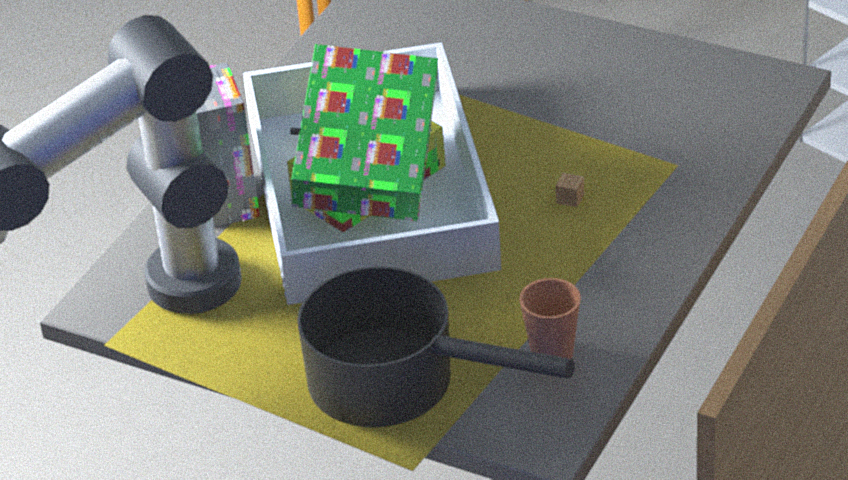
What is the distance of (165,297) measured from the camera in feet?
9.576

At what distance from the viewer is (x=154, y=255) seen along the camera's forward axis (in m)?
2.965

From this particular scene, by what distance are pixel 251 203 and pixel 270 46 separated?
5.741 ft

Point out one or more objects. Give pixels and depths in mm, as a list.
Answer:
- pot (387, 333): 2876 mm
- cup (551, 316): 2760 mm

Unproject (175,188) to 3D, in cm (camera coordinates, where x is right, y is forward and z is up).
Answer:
(-28.4, 281.1, 5.9)

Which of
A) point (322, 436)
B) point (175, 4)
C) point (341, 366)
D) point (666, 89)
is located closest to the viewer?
point (341, 366)

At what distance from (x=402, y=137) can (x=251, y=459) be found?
1066 millimetres

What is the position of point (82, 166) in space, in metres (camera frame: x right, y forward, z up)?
(-0.625, 4.507, 0.135)

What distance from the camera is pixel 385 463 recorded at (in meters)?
3.862

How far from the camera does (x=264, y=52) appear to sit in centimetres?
475.1

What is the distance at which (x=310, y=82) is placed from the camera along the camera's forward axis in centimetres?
300.4

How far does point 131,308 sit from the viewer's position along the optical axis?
115.99 inches

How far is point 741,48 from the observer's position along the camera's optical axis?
4.662 m

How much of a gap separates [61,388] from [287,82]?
1053mm

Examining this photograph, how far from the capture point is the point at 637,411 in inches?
154.19

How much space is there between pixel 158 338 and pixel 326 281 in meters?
0.230

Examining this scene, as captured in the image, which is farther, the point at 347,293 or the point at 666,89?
the point at 666,89

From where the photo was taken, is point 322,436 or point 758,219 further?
point 758,219
